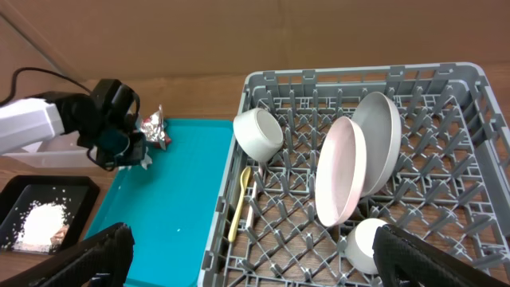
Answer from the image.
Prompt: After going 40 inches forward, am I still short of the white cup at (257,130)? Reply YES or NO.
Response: NO

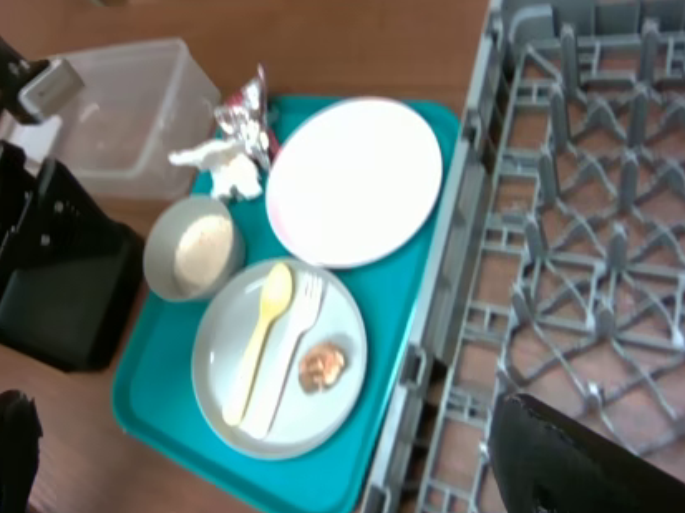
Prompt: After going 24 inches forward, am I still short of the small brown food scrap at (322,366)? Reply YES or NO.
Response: NO

